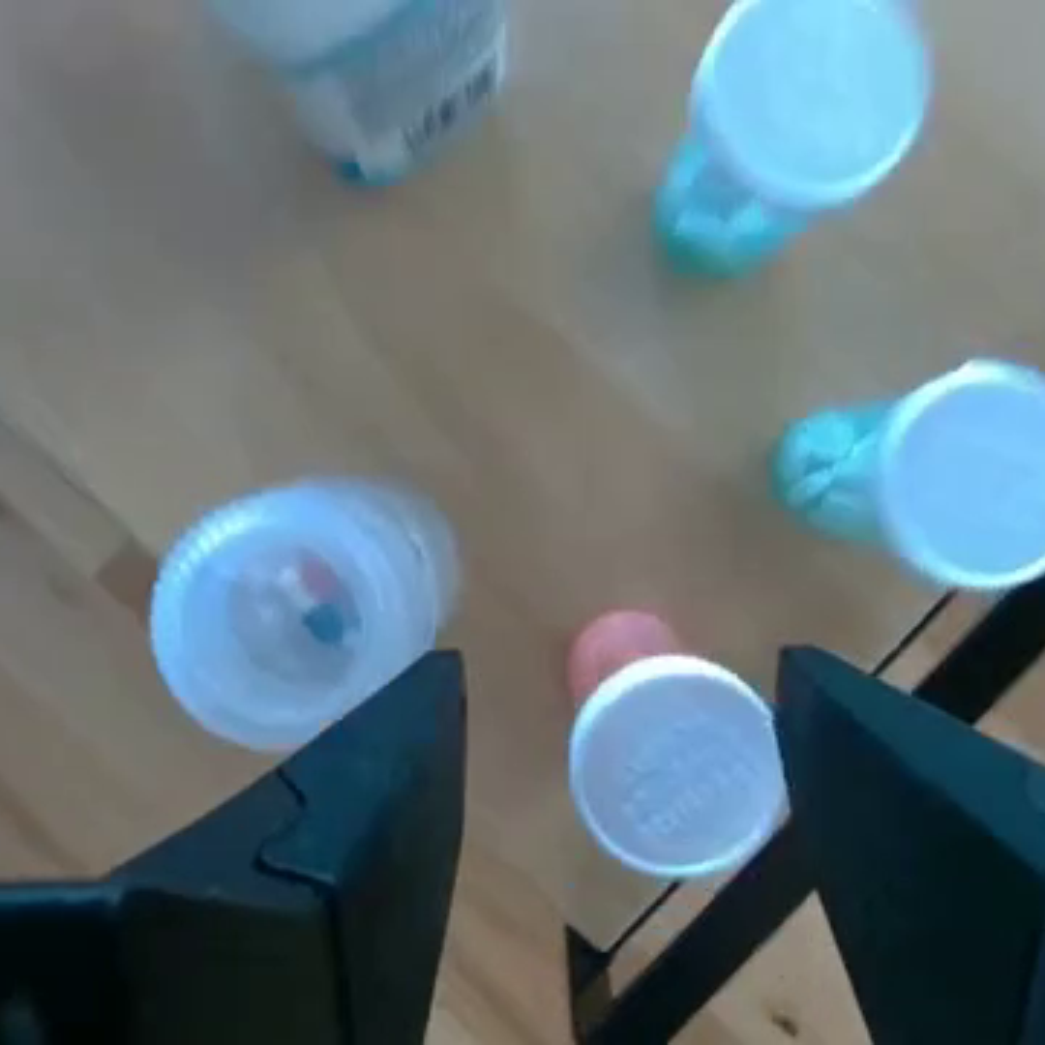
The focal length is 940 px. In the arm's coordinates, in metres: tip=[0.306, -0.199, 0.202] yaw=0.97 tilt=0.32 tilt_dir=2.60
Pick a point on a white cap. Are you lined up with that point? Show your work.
White cap: at (988, 460)
Spot straight below the gripper: (612, 613)
Error right in the picture ≈ 0.042 m
Error up in the picture ≈ 0.026 m
Picture right, in the arm's axes = (cos(yaw), sin(yaw)) = (cos(0.97), sin(0.97)) = (0.565, 0.825)
Picture up, in the arm's axes = (-sin(yaw), cos(yaw)) = (-0.825, 0.565)
Move = error right × picture right + error up × picture up = 0.042 × (0.565, 0.825) + 0.026 × (-0.825, 0.565) = (0.002, 0.049) m
Goal = tip + move = (0.306, -0.199) + (0.002, 0.049) = (0.308, -0.150) m
Length of the move = √(0.002² + 0.049²) = 0.049 m
Lined up (within 0.02 m)? 0.049 ≥ 0.02, so no
